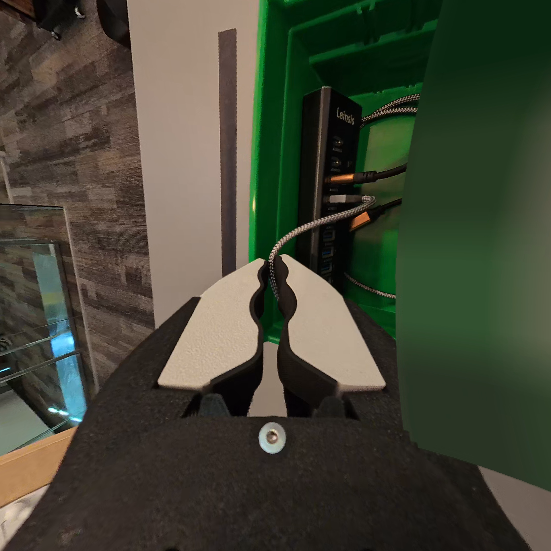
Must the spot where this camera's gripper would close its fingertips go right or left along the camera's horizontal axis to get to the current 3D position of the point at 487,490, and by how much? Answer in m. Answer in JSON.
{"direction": "right", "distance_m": 0.043}

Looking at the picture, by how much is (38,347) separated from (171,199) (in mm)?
4429

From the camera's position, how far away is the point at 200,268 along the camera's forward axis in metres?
0.328

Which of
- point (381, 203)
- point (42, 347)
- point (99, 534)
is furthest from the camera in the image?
point (42, 347)

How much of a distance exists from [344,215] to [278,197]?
1.97 inches

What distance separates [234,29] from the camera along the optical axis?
0.241 meters

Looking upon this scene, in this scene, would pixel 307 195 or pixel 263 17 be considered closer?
pixel 263 17

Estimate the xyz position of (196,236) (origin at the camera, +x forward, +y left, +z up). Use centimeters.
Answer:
(32.1, 10.9, 5.5)

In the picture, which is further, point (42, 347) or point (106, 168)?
point (42, 347)

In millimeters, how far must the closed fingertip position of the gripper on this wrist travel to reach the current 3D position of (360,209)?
68

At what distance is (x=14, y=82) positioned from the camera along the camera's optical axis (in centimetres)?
201.6

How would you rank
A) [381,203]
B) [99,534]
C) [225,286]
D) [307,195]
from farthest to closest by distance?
[381,203]
[307,195]
[225,286]
[99,534]

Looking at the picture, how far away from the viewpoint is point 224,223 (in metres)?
0.293

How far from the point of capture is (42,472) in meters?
0.180

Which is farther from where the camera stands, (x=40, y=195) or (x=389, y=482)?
(x=40, y=195)

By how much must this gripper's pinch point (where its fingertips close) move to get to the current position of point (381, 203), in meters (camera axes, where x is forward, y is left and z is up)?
(0.059, -0.094, 0.055)

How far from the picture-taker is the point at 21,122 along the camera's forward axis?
210.4 centimetres

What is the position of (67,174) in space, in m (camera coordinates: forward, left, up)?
(1.883, 1.696, 0.822)

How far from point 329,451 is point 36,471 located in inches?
10.30

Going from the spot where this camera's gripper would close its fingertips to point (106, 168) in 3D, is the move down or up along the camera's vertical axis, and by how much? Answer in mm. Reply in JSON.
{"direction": "up", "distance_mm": 729}

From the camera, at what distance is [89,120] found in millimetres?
1593

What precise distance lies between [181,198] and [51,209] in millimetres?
2580

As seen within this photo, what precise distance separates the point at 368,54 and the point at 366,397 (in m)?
0.204

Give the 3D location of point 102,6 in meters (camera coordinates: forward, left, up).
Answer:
(1.195, 0.897, 1.392)

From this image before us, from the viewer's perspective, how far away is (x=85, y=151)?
1.683 metres

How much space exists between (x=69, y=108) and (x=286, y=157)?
2422 millimetres

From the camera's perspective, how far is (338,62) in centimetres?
16.2
